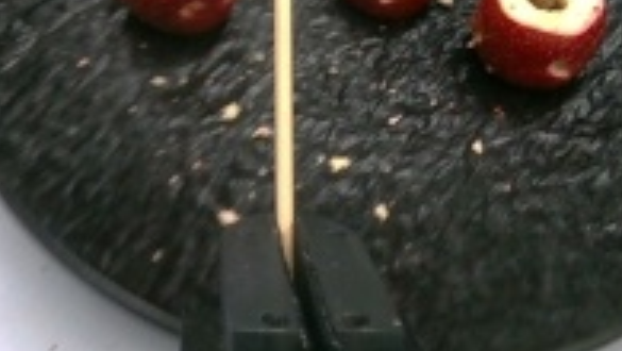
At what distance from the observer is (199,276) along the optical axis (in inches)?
5.53

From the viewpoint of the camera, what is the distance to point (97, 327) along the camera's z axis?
150mm

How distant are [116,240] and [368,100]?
7.7 cm

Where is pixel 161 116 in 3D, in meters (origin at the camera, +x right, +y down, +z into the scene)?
(-0.037, -0.014, 0.168)

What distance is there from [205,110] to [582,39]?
3.60 inches

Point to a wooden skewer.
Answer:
(285, 43)

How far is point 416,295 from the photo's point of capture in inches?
5.85

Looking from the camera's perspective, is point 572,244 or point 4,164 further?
point 572,244

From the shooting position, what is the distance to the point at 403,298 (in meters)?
0.148

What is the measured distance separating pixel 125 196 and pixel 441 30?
101mm

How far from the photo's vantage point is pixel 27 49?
16.5cm

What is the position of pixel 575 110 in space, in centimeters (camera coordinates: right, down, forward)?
(6.6, -1.6, 19.0)

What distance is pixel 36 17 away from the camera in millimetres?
171

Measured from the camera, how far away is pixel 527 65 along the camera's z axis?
18.2 centimetres

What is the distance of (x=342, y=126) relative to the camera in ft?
0.584

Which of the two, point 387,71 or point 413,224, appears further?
point 387,71

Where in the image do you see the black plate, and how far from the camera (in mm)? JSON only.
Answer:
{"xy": [62, 170], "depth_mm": 147}

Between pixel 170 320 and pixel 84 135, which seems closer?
pixel 170 320

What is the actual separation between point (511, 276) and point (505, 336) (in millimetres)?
17
